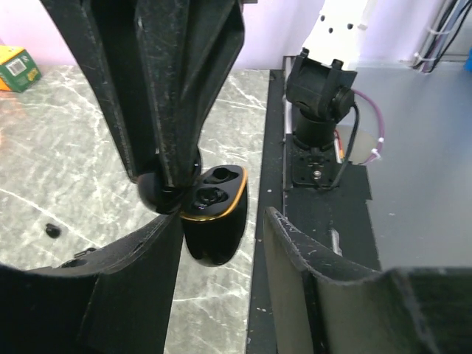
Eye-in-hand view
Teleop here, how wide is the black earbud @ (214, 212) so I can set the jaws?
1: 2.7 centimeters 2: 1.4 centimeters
1
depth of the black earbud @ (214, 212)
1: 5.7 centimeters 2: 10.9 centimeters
2
